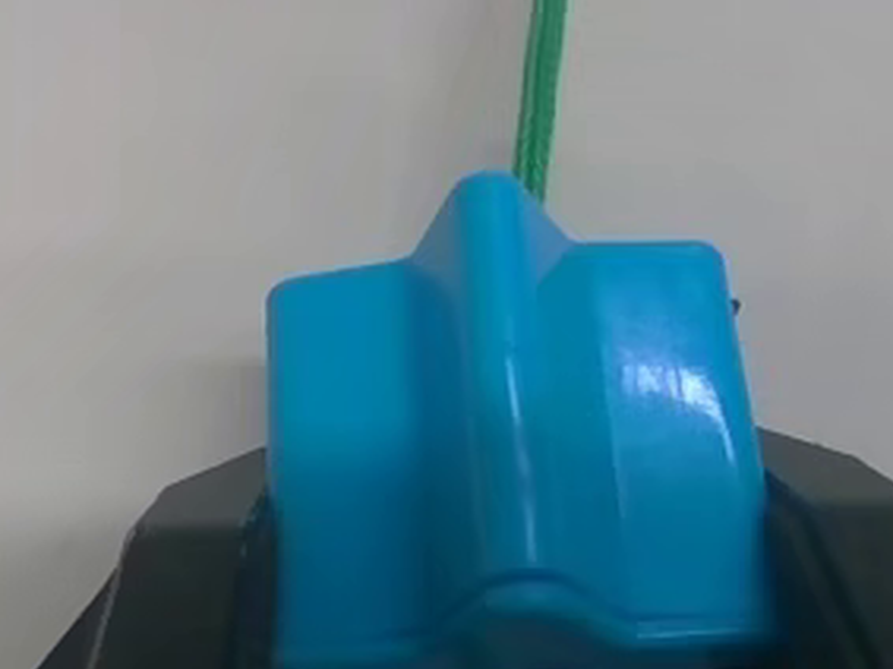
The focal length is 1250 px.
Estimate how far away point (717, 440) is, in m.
0.080
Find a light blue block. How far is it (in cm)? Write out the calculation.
Position in the image: (512, 462)
Edges: (269, 458), (757, 427)
Size in the image = sqrt((757 - 269)**2 + (458 - 427)**2) = 489 px
Actual size ~ 3.2 cm
Distance from the camera = focal length * actual size / size in the image = 1250 * 3.2 / 489 = 8.2 cm
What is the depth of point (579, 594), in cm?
7.2
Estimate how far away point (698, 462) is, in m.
0.079
